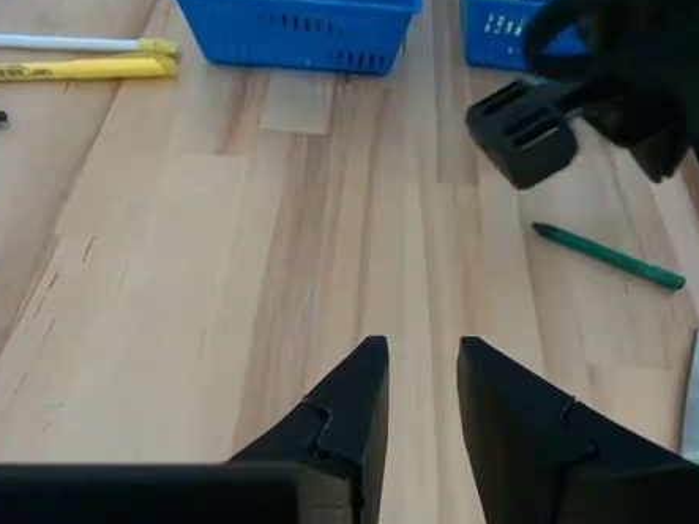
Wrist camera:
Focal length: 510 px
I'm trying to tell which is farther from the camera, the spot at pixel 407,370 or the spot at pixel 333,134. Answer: The spot at pixel 333,134
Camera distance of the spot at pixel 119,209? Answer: Approx. 28cm
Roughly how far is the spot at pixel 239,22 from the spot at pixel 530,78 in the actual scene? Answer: Approx. 21cm
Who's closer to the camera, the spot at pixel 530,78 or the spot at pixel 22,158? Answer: The spot at pixel 22,158
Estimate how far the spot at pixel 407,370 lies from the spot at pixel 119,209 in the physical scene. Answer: Approx. 18cm
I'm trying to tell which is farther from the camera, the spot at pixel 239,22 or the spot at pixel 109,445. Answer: The spot at pixel 239,22
